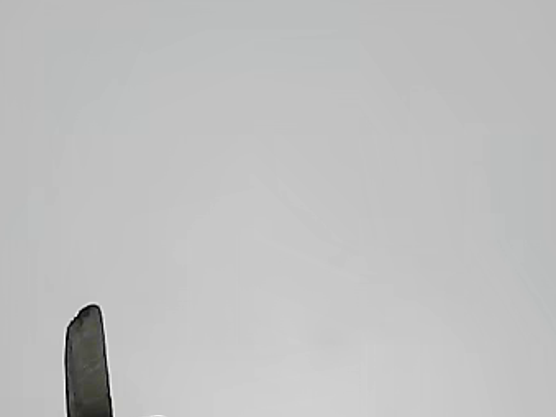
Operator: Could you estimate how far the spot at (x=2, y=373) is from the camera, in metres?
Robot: 0.292 metres
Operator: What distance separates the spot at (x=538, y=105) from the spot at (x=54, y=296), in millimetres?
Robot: 146 millimetres
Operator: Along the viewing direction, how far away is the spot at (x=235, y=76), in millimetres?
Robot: 327 millimetres
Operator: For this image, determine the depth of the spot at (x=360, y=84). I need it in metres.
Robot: 0.323 metres
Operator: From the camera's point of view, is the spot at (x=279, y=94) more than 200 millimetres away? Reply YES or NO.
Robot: YES
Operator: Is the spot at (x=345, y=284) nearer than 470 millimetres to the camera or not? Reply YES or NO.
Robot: YES
